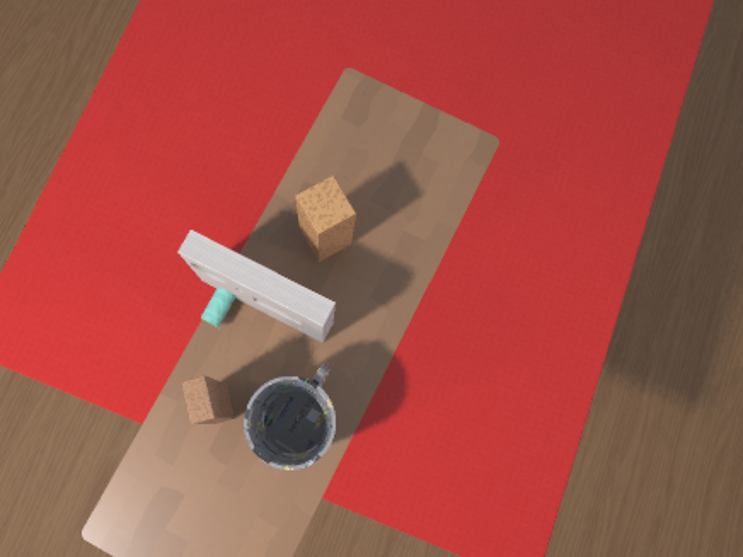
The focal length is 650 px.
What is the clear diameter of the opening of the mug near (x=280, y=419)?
8.3 cm
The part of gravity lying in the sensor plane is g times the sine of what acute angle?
13°
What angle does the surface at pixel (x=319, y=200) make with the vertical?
90°
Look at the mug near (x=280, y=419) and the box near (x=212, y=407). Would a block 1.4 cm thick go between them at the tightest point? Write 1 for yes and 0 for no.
1
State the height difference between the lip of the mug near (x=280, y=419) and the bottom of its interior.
10.9 cm
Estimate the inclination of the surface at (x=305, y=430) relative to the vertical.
90°
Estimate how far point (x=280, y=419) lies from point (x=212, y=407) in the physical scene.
14.6 cm
